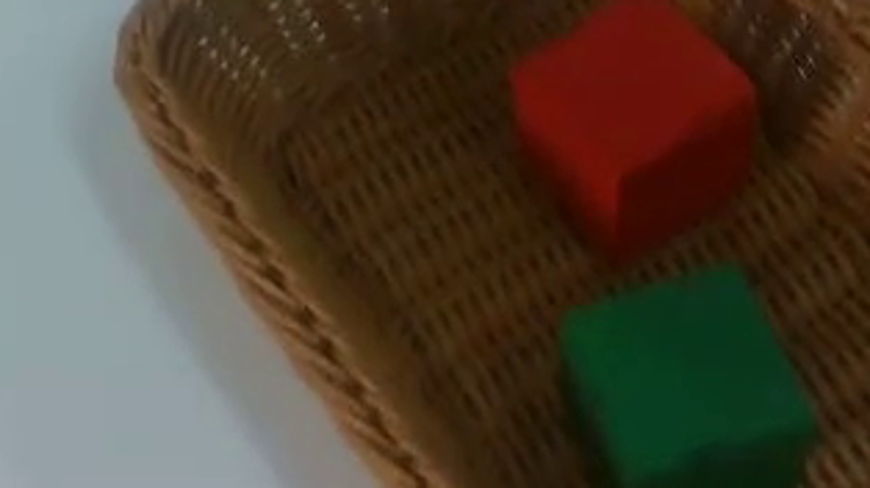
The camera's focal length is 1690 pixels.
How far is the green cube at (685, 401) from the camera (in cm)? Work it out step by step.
Real span: about 5.2 cm
Endpoints: (590, 434), (792, 365)
Span in pixels = sqrt((792 - 590)^2 + (434 - 365)^2) = 213 px
Depth = focal length * real span / span in pixels = 1690 * 5.2 / 213 = 41.3 cm
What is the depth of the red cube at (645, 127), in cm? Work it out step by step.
Real span: about 6.7 cm
Endpoints: (576, 31), (707, 213)
Span in pixels = sqrt((707 - 576)^2 + (213 - 31)^2) = 224 px
Depth = focal length * real span / span in pixels = 1690 * 6.7 / 224 = 50.5 cm
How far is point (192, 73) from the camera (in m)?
0.499
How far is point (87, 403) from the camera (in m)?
0.501
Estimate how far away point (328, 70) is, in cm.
53.4
